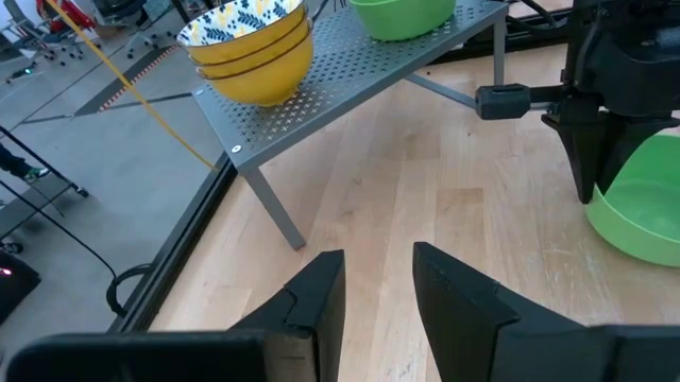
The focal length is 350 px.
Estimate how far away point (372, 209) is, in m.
0.392
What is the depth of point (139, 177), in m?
2.194
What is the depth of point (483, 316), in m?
0.062
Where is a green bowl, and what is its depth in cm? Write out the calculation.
Pixel: (397, 19)
Endpoints: (361, 20), (447, 20)
Apparent size = 447 - 361 = 86 px
True size ≈ 8.6 cm
Distance = focal length × true size / apparent size = 350 × 8.6 / 86 = 35.0 cm
